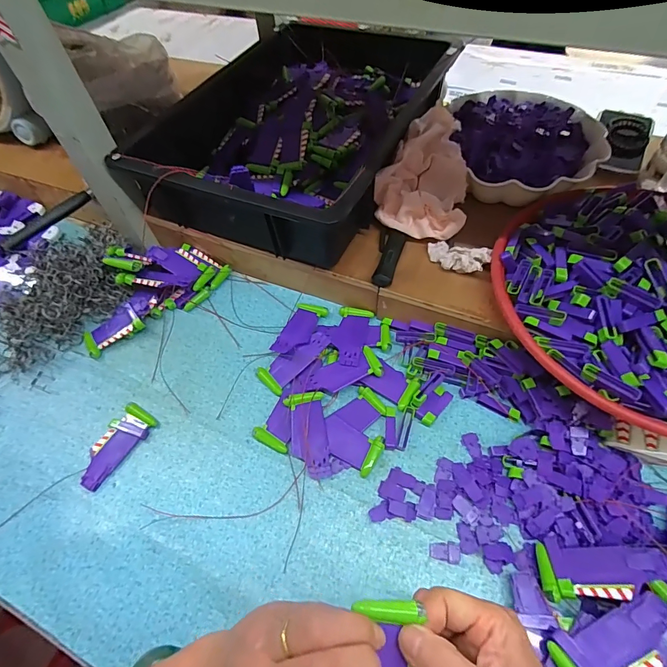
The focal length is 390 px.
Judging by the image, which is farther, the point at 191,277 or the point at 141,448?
the point at 191,277

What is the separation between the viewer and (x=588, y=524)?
0.354 m

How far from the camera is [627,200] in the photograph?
45.2cm

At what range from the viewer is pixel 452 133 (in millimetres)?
496

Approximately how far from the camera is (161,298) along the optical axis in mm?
516

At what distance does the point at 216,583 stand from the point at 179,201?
0.413 m

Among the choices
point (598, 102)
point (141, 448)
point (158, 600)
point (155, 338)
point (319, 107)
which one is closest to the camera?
point (158, 600)

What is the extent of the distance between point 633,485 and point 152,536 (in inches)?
18.08

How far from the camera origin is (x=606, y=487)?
36.4cm

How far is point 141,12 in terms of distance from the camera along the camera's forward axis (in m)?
1.198

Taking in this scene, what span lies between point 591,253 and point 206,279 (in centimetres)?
45.9

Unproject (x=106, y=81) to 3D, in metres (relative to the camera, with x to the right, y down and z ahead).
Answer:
(-0.324, -0.360, 0.563)

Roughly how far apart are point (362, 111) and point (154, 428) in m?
0.501

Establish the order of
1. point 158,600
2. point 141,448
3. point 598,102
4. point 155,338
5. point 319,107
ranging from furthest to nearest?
point 598,102
point 319,107
point 155,338
point 141,448
point 158,600

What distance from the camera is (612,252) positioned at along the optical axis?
0.406 metres

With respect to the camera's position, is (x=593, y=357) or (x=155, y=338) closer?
(x=593, y=357)

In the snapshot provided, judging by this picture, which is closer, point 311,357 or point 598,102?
point 311,357

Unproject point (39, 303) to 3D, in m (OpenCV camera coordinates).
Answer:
(-0.360, -0.036, 0.482)

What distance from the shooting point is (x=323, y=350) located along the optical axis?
466 millimetres

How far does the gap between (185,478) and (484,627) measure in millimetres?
301

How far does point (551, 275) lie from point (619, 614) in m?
0.293

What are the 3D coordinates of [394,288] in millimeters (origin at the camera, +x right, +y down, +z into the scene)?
(71, -52, 459)

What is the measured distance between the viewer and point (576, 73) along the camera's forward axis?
850 millimetres
